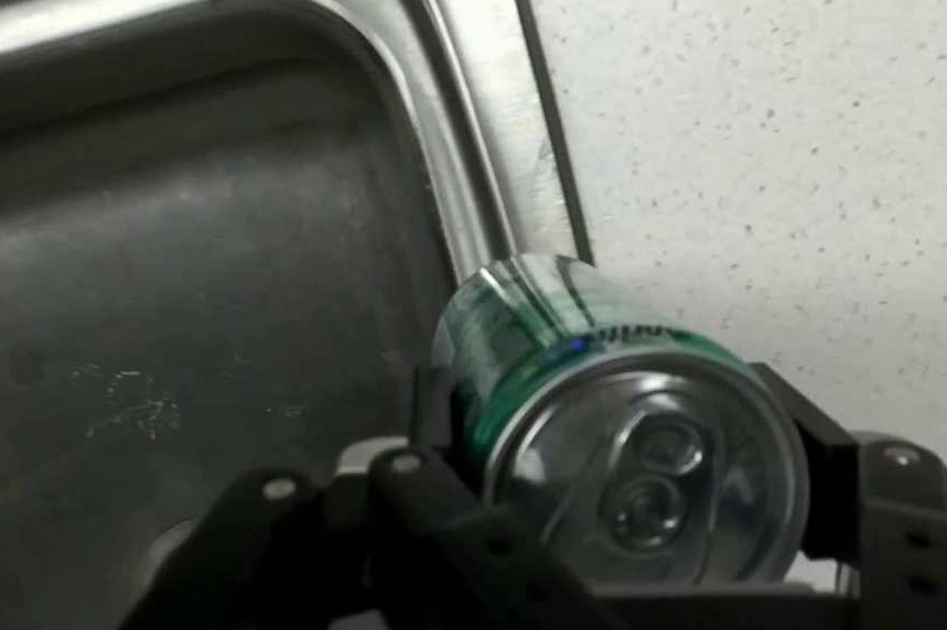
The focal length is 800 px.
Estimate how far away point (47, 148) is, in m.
0.406
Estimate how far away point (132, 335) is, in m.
0.429
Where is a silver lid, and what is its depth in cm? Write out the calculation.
Location: (650, 468)
Edge pixels: (488, 487), (802, 453)
Size in pixels = √((802 - 488)² + (487 - 453)²) = 316 px
Real size ≈ 5.4 cm
Distance = focal length × real size / size in pixels = 800 × 5.4 / 316 = 13.7 cm
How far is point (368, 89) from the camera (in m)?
0.319
